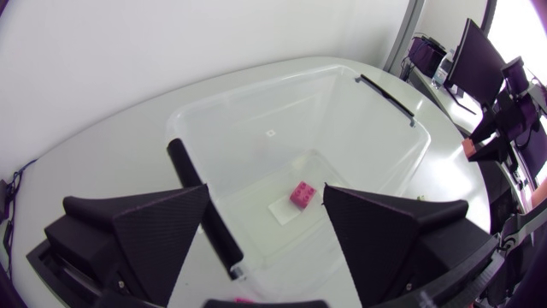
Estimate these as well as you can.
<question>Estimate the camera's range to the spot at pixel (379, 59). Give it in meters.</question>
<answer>Close to 1.161 meters.</answer>
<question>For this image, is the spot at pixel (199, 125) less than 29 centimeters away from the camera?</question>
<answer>Yes</answer>
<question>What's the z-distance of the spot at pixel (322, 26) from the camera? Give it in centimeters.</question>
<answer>65.0 centimeters, roughly.</answer>
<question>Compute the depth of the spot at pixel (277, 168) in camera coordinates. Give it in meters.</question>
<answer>About 0.345 meters from the camera.</answer>
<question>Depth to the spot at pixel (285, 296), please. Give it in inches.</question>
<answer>About 8.1 inches from the camera.</answer>
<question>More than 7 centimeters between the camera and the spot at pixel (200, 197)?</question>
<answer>Yes</answer>
